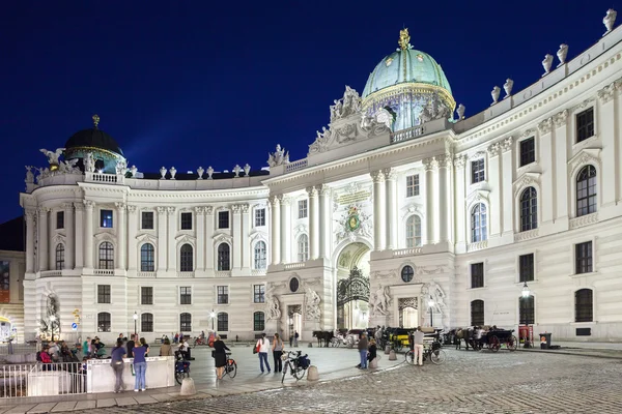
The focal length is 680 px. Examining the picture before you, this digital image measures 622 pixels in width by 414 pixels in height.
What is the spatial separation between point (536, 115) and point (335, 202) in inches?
865

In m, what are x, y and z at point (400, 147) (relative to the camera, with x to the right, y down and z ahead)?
(7.41, -4.93, 56.47)

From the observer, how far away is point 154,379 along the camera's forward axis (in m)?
23.2

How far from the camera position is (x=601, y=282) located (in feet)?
127

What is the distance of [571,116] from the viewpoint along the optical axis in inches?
1698

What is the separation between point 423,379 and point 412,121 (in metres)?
47.9

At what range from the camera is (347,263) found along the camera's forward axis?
6444 cm

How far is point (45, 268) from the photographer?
7131 centimetres

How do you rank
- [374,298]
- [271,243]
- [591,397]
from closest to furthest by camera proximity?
[591,397]
[374,298]
[271,243]

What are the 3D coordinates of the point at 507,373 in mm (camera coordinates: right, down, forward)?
(6944, 5881, 24141)

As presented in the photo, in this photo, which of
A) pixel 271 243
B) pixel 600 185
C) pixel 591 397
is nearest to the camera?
pixel 591 397

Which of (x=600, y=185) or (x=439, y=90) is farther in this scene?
(x=439, y=90)

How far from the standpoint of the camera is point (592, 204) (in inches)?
1613

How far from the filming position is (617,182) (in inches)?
1500

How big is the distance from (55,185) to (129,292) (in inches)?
534

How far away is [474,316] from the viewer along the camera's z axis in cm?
5066

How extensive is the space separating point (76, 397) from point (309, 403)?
7.74 metres

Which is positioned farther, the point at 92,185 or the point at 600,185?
the point at 92,185

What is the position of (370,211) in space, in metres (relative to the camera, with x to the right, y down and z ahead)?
(5.26, 0.41, 60.31)

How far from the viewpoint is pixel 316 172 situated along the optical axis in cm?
6306

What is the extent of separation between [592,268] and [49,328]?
53.3 m

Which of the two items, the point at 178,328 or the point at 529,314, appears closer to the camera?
the point at 529,314

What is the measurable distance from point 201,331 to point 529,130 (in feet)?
134
